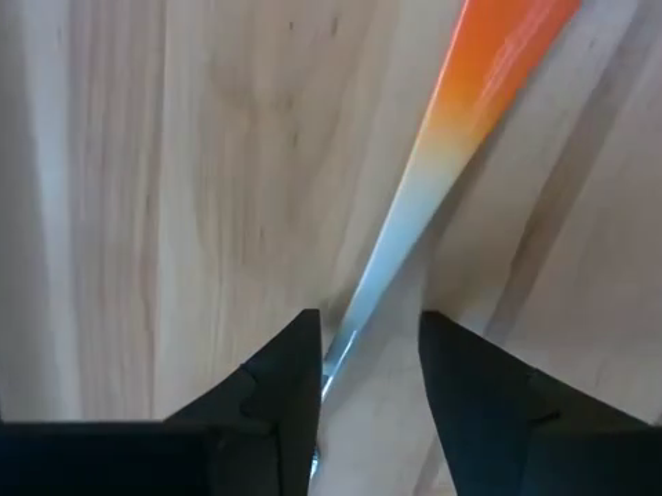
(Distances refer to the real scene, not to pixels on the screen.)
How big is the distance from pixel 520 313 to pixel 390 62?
0.191 ft

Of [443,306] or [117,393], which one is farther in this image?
[117,393]

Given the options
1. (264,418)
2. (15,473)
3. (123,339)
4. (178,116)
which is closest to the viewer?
(15,473)

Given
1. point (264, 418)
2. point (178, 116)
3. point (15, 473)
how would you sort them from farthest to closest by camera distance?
1. point (178, 116)
2. point (264, 418)
3. point (15, 473)

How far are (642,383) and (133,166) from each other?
0.398 feet

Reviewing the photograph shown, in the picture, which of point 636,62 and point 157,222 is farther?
point 157,222

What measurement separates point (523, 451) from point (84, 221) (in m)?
0.098

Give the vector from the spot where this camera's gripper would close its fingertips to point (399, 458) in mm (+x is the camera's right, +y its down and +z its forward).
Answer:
(9, 39, 14)

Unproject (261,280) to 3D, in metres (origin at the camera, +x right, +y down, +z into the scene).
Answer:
(-0.016, 0.007, 0.102)

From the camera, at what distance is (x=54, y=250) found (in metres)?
0.107

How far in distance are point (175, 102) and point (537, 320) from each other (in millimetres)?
86

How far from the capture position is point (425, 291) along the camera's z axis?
9.7cm

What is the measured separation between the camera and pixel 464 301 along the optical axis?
0.096 m

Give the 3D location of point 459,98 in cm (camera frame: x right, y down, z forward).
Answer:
(2.2, -2.5, 7.6)

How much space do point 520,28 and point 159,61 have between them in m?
0.063

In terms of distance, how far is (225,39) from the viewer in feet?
0.258

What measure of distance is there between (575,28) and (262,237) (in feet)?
0.222

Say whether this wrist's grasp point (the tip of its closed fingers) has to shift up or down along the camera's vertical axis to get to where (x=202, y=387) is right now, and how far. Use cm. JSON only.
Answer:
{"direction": "down", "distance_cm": 1.8}

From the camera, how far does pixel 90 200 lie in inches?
3.89

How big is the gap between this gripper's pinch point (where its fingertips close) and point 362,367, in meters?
0.010

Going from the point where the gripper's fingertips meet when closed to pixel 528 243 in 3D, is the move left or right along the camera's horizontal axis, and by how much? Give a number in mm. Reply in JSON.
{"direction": "right", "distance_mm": 29}

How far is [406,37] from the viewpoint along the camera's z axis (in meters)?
0.074

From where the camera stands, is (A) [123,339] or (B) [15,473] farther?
(A) [123,339]

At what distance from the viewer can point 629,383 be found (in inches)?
3.93

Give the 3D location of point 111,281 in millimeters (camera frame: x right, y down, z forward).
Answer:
(-54, 8, 109)

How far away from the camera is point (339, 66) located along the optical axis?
78 millimetres

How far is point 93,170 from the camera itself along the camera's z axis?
3.74 inches
